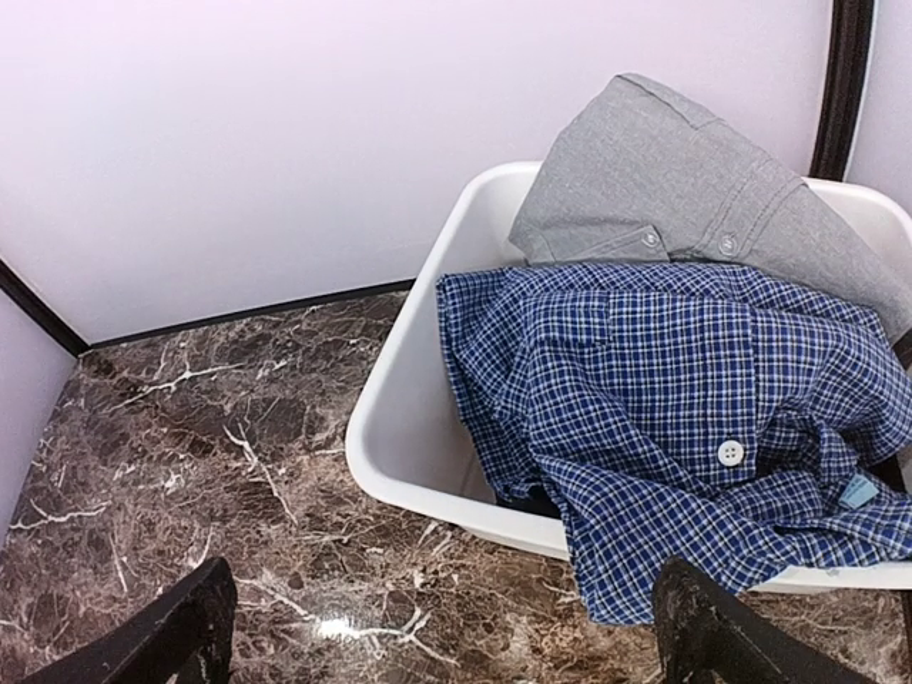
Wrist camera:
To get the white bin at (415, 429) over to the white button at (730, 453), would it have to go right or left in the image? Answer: right
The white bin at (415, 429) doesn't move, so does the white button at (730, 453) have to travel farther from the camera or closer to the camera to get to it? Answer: farther
